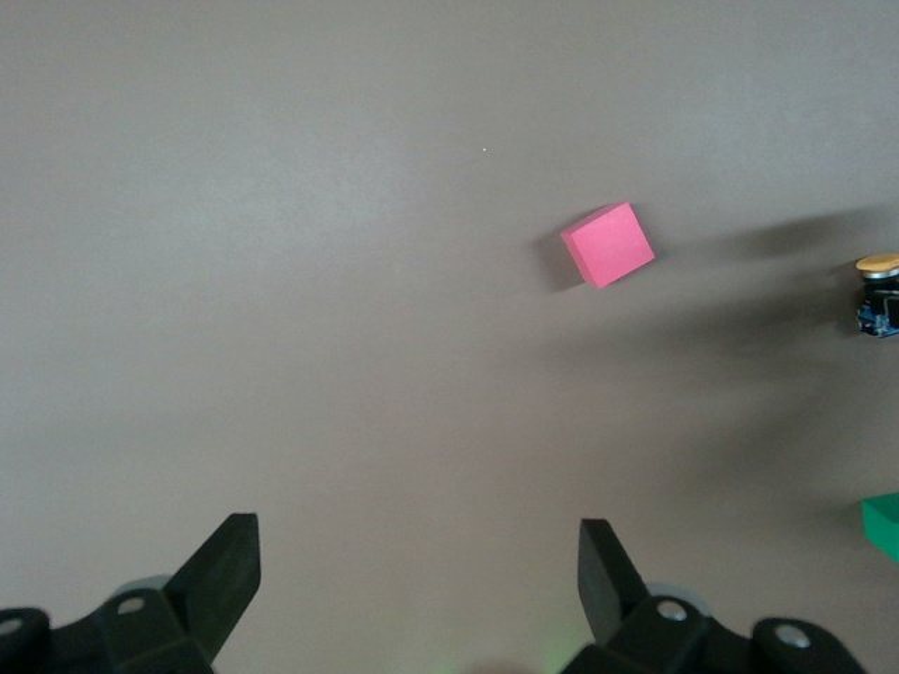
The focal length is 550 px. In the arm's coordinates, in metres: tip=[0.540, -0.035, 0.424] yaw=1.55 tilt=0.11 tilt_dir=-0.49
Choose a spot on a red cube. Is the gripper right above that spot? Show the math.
Red cube: at (610, 243)
Where the gripper would land: (463, 328)
Gap right in the picture ~ 0.139 m
Gap up in the picture ~ 0.088 m
Picture right, in the arm's axes = (cos(yaw), sin(yaw)) = (cos(1.55), sin(1.55)) = (0.021, 1.000)
Picture up, in the arm's axes = (-sin(yaw), cos(yaw)) = (-1.000, 0.021)
Move = gap right * picture right + gap up * picture up = 0.139 * (0.021, 1.000) + 0.088 * (-1.000, 0.021) = (-0.085, 0.141) m
New position = tip + move = (0.540, -0.035) + (-0.085, 0.141) = (0.455, 0.106) m
Distance to move = sqrt((-0.085)**2 + 0.141**2) = 0.165 m
Lined up (within 0.02 m)? 0.165 >= 0.02, so no
